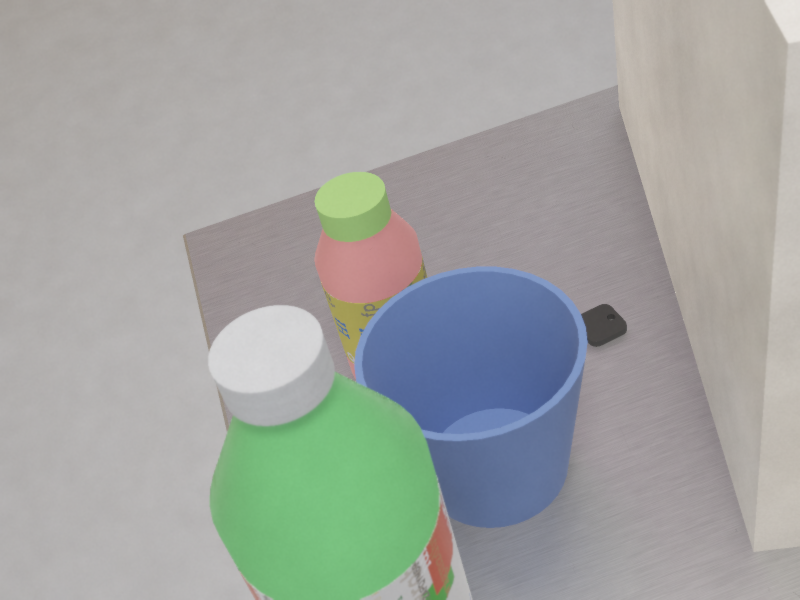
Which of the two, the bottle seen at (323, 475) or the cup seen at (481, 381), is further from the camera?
cup

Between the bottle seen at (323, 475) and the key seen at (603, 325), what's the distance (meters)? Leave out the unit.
0.244

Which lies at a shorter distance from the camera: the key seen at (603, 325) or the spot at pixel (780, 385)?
spot at pixel (780, 385)

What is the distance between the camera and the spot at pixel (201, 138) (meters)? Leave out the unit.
2.217

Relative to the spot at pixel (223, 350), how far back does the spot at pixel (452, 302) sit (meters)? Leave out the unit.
0.164

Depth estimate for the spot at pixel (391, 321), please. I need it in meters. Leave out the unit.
0.420

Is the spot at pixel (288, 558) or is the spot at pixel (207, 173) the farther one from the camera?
spot at pixel (207, 173)

